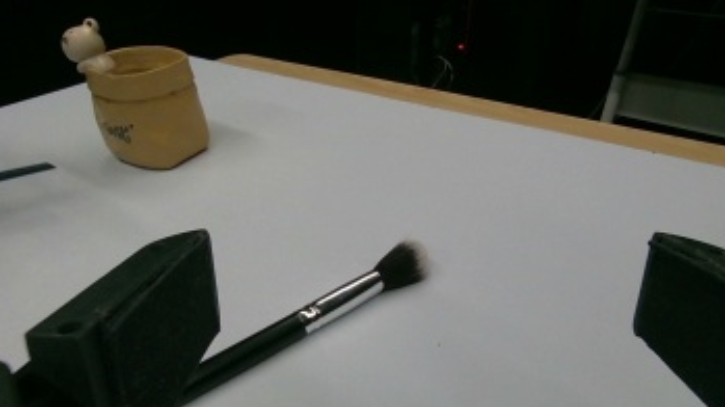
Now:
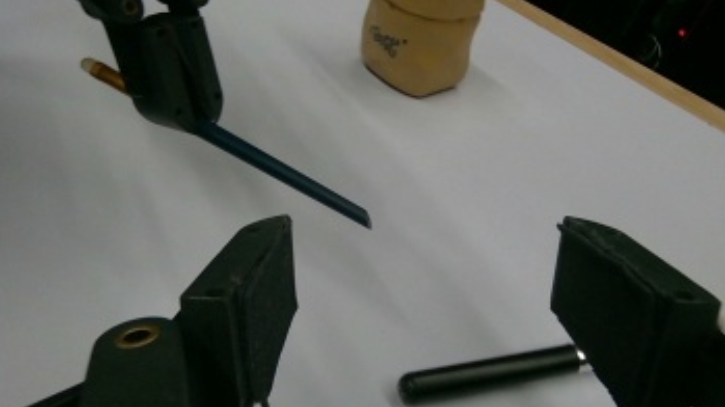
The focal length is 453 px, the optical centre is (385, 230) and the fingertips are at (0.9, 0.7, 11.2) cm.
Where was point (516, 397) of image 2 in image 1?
[269, 371]
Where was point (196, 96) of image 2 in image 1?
out of view
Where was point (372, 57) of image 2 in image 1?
[116, 148]
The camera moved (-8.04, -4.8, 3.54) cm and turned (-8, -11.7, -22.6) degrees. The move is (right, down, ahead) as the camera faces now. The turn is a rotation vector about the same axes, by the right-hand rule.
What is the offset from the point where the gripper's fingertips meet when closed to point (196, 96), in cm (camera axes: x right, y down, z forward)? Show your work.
Same point in image 1: out of view, so can't triangulate
Depth by eye: about 17.0 cm
Right of the camera = (x - centre x) * depth / focal length = (196 - 385) * 17.0 / 453 = -7.1 cm
Down from the camera = (y - centre y) * depth / focal length = (96 - 230) * 17.0 / 453 = -5.0 cm
Offset = (right, down, depth) - fingertips = (-7.1, -5.0, 17.0) - (0.9, 0.7, 11.2) = (-8.0, -5.7, 5.8) cm
If I closed now, would that point be between the fingertips? no
